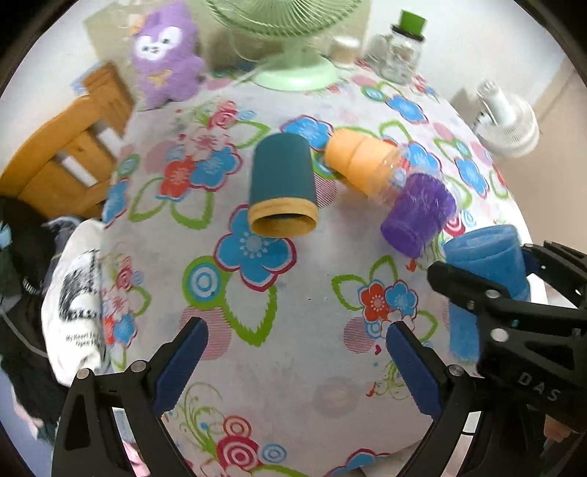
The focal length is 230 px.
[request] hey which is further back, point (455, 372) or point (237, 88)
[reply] point (237, 88)
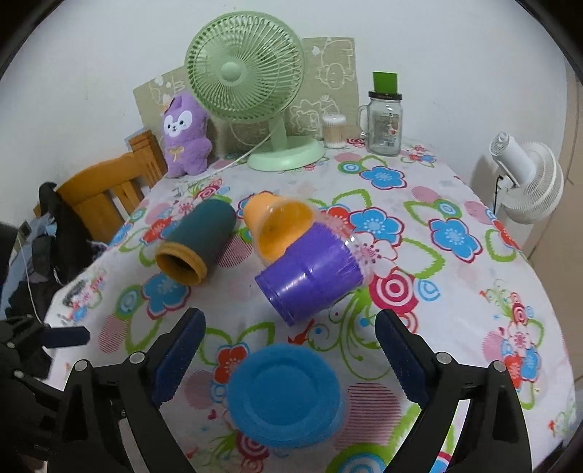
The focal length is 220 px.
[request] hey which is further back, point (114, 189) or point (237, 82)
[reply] point (114, 189)
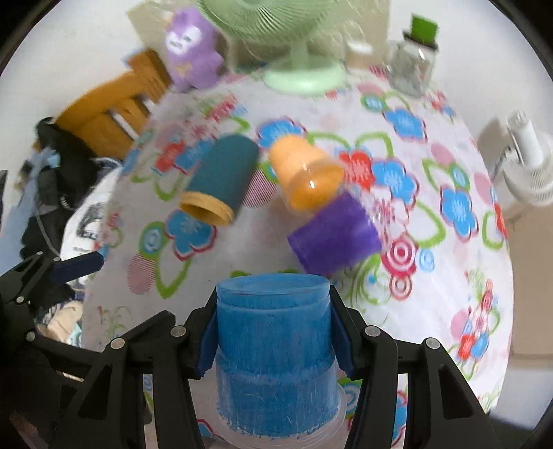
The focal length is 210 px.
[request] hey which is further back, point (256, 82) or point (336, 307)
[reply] point (256, 82)
